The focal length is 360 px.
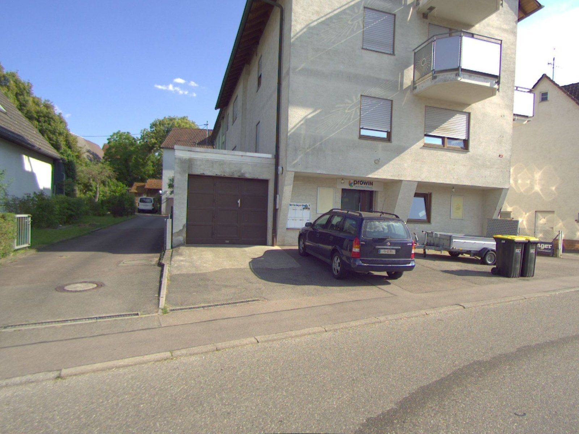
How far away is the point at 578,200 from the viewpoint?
20.1m

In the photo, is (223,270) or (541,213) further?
(541,213)

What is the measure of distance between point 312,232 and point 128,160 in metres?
77.8

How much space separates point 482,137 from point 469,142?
0.71m

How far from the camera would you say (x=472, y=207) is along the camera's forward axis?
1421 centimetres

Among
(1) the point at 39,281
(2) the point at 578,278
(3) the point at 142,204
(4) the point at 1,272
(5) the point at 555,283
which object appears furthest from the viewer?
(3) the point at 142,204

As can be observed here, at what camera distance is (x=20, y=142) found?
16811mm

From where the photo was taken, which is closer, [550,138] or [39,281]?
[39,281]

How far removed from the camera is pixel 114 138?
73280 millimetres

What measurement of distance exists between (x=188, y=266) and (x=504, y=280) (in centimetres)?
765

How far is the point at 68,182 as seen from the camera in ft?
74.8

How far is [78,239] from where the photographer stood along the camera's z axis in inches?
517

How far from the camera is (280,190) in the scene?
36.8 ft

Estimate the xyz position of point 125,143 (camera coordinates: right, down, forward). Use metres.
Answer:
(-33.12, -14.29, 73.74)

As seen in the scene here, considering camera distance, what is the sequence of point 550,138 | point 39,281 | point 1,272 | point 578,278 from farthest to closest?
1. point 550,138
2. point 578,278
3. point 1,272
4. point 39,281

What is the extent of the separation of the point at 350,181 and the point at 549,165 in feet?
53.3

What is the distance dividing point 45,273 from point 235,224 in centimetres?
549

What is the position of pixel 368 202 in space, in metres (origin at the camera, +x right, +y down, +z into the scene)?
(2.99, -0.53, 13.35)

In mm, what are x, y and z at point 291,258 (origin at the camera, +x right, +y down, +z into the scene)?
(57, 1088, 9775)

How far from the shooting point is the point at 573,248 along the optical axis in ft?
64.3

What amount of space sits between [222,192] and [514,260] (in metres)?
8.74

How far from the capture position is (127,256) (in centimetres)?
930
